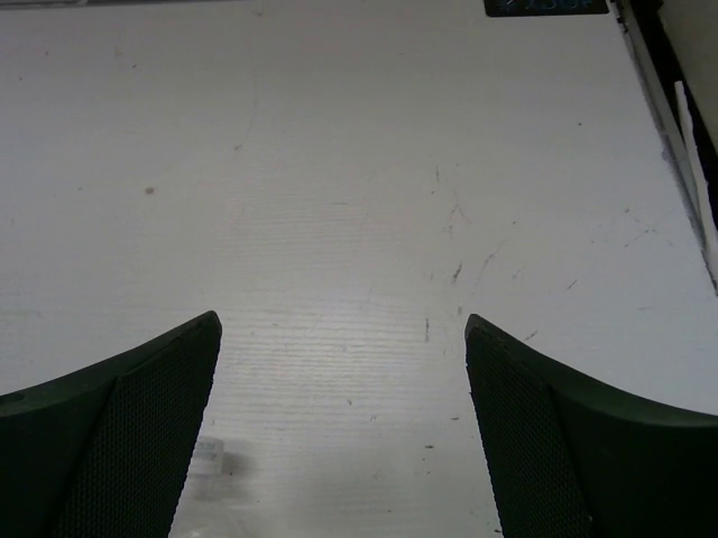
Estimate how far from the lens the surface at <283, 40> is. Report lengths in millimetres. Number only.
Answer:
389
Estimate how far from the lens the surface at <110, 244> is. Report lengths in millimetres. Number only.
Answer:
310
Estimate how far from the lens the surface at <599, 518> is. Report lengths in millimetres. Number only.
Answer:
69
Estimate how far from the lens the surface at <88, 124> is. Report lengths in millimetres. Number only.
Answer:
358
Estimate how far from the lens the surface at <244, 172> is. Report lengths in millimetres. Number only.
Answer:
331
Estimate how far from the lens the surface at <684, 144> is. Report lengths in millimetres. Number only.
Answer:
384
